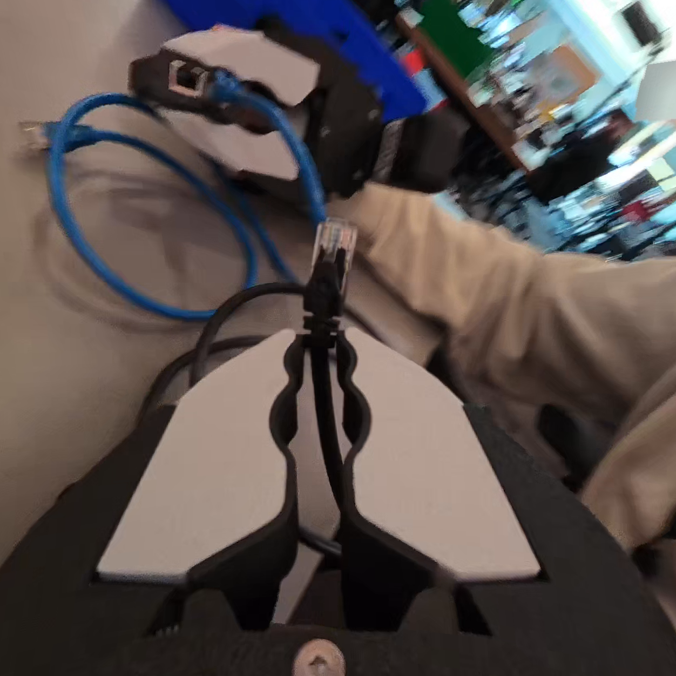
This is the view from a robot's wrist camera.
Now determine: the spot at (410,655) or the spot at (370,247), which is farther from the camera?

spot at (370,247)

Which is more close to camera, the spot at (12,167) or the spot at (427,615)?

spot at (427,615)

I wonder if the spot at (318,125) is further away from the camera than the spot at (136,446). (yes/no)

yes

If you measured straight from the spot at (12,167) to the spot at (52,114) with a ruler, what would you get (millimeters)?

65

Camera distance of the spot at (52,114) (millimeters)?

275

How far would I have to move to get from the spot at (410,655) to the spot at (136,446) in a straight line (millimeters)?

60

